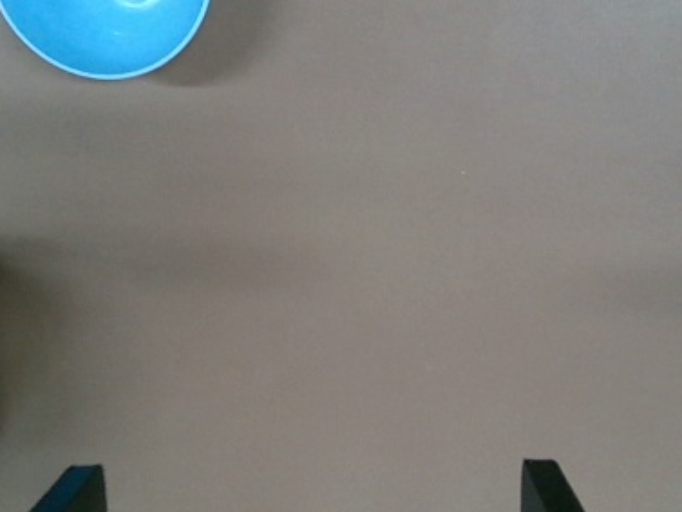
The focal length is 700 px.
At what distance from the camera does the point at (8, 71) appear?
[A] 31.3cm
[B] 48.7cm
[B] 48.7cm
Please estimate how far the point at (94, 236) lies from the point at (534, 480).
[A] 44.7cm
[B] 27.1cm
[A] 44.7cm
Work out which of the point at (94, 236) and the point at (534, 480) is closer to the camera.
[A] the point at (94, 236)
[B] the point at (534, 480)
[B] the point at (534, 480)
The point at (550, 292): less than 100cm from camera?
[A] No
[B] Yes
[B] Yes
